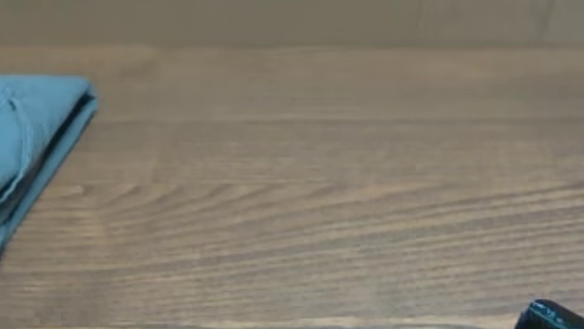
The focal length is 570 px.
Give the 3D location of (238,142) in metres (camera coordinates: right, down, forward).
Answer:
(-0.043, -0.018, 0.449)

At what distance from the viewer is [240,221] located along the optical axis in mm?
371

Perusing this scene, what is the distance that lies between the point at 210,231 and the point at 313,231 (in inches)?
2.58

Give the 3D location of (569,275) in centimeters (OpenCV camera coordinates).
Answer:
(16.4, 6.5, 35.4)

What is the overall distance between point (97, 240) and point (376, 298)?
0.170 meters

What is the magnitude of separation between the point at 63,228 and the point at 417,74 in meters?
0.373

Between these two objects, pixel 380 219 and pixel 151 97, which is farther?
pixel 151 97

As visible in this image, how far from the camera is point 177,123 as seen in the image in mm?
469

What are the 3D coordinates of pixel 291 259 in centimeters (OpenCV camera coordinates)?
(-0.1, 5.6, 34.6)

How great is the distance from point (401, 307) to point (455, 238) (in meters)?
0.073

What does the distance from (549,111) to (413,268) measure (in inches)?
10.43

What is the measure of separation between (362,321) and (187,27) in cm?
39.1

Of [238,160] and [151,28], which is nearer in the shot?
[238,160]

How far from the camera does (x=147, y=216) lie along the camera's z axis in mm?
369

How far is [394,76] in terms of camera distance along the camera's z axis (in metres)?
0.569

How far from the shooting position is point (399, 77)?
56.6cm

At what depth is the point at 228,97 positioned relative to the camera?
0.509 m

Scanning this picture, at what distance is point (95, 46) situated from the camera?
0.584m

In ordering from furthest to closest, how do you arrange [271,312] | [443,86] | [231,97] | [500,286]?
[443,86] > [231,97] > [500,286] > [271,312]

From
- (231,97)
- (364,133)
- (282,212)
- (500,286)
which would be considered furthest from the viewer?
(231,97)

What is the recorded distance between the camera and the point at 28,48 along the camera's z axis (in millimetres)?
575

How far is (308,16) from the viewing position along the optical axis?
23.66 inches

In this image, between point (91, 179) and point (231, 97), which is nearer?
point (91, 179)
